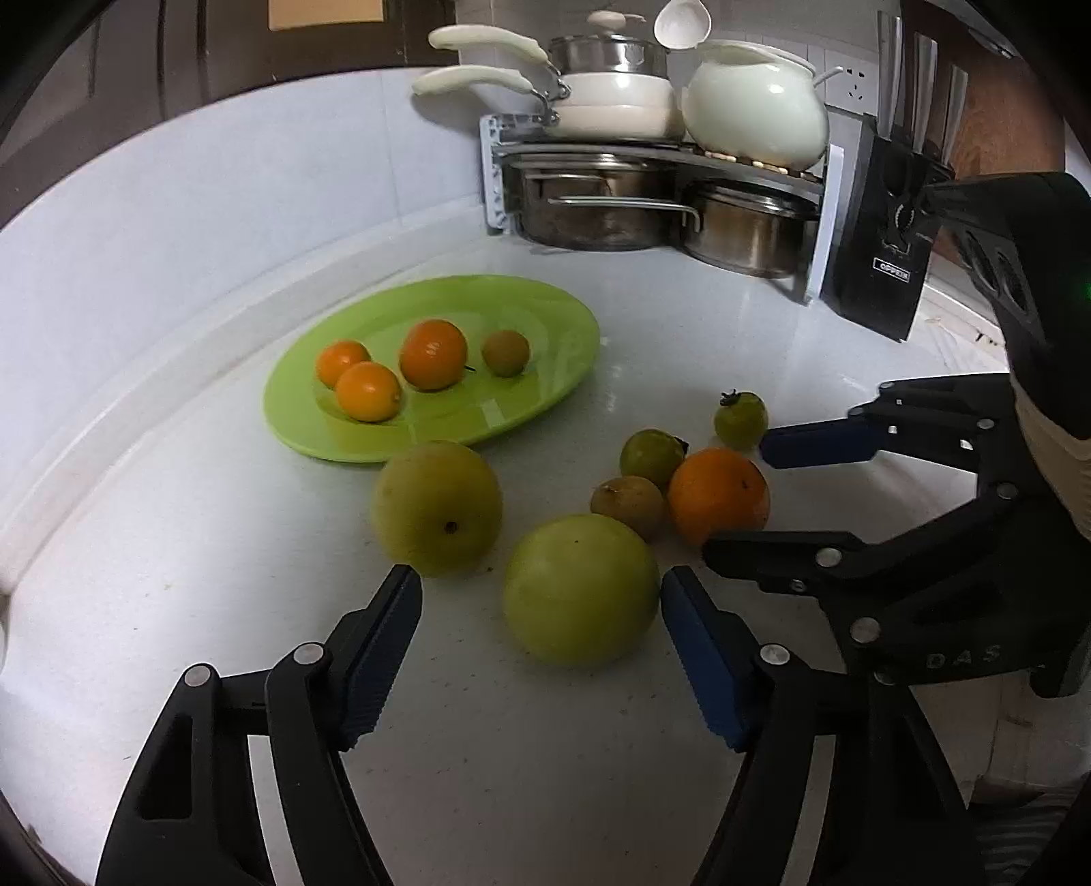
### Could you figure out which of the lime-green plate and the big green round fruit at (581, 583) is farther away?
The lime-green plate

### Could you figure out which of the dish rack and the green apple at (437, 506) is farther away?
The dish rack

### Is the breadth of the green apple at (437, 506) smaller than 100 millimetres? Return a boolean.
True

